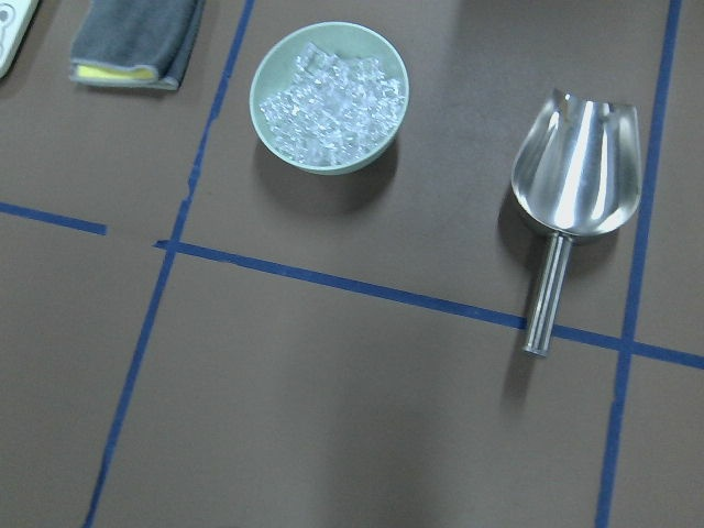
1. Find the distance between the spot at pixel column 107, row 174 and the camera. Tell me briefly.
About 500 millimeters from the camera.
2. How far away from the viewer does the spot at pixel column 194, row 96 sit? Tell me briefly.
Estimated at 505 millimeters.
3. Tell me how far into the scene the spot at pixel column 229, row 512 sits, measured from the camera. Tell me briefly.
The depth is 418 millimeters.
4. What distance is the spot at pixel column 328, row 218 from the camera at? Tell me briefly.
I'd estimate 459 millimeters.
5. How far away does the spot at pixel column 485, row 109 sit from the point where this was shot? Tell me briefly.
The spot at pixel column 485, row 109 sits about 460 millimeters away.
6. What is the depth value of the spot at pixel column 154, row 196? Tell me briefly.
Roughly 488 millimeters.
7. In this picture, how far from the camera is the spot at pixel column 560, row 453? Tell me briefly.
Approximately 393 millimeters.
